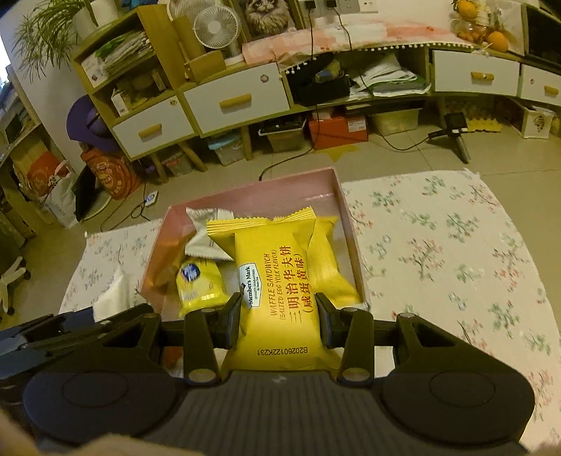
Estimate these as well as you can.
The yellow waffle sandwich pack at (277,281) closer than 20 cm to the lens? yep
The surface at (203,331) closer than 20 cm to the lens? yep
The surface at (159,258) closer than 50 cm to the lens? yep
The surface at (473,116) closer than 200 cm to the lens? yep
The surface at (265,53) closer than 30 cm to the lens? nope
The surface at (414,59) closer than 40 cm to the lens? nope
